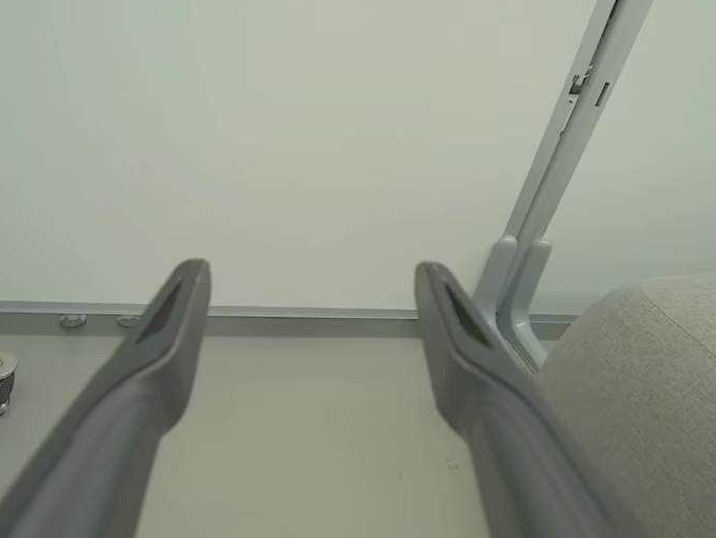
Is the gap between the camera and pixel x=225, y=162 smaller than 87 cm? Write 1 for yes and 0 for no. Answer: 1
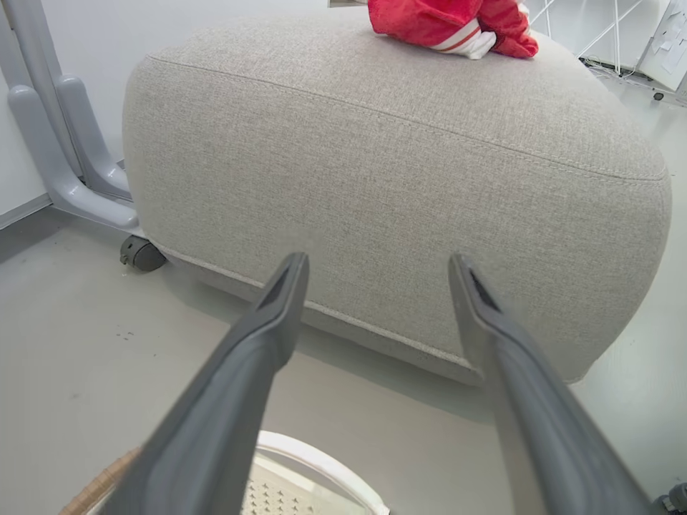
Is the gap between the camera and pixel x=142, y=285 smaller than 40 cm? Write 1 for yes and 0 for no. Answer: 0
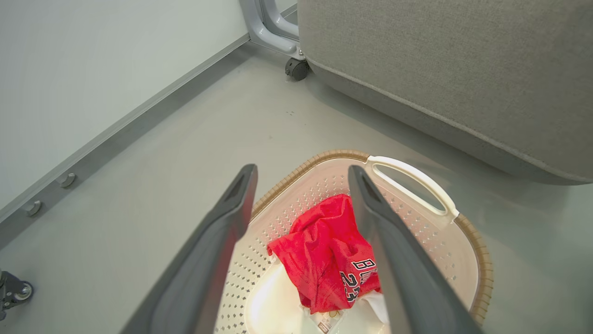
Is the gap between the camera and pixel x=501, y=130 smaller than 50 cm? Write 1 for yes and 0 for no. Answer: 1
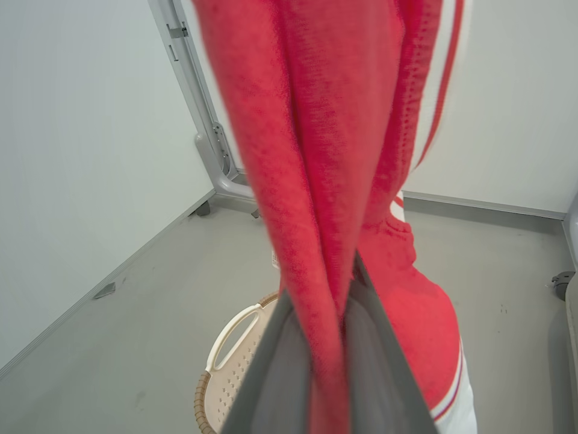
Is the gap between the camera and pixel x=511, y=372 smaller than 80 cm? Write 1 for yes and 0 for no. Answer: 1
